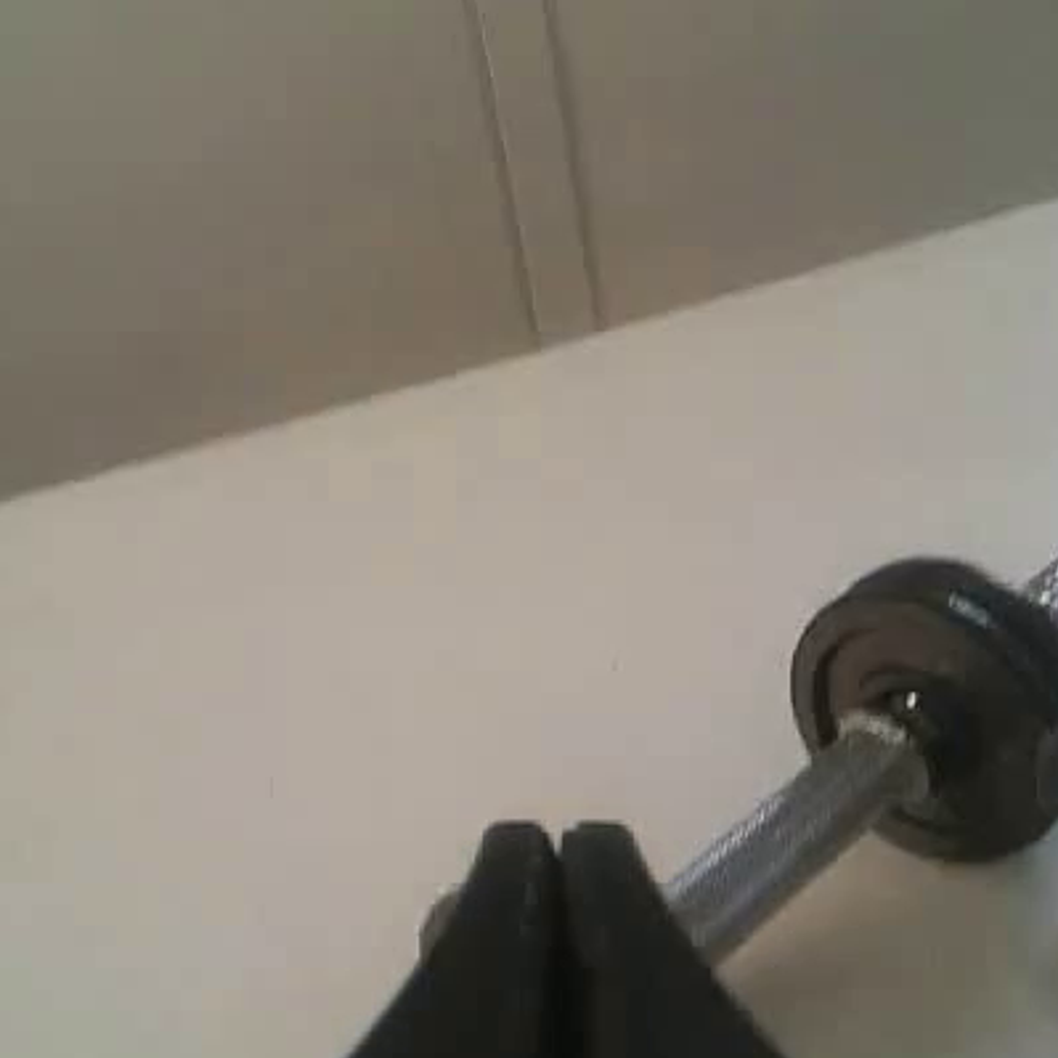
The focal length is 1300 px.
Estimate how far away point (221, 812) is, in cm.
45.7
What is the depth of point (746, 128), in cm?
102.8
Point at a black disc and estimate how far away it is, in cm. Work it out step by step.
Pixel: (926, 643)
Edge pixels: (842, 599), (1057, 815)
Apparent span = sqrt((1057 - 842)^2 + (815 - 599)^2) = 305 px
Physical span ≈ 8.2 cm
Depth = focal length * physical span / apparent span = 1300 * 8.2 / 305 = 35.0 cm
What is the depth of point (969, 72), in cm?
109.5
